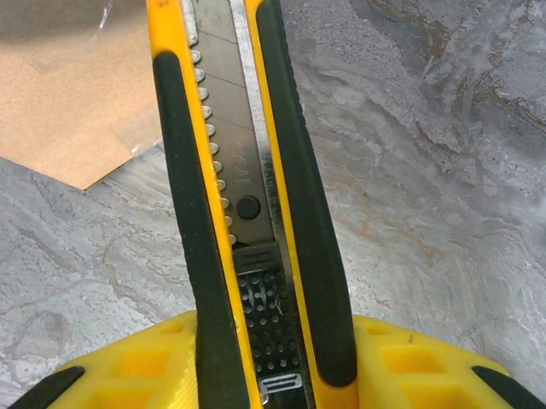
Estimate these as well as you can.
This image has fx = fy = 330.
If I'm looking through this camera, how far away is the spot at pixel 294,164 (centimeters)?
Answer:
roughly 7.2 centimeters
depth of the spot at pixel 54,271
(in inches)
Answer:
roughly 8.5 inches
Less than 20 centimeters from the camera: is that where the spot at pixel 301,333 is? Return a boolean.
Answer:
true
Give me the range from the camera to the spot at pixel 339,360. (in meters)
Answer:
roughly 0.072 meters
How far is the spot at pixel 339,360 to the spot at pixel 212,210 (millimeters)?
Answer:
roughly 43 millimeters
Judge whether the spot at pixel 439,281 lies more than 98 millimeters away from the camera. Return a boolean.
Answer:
true
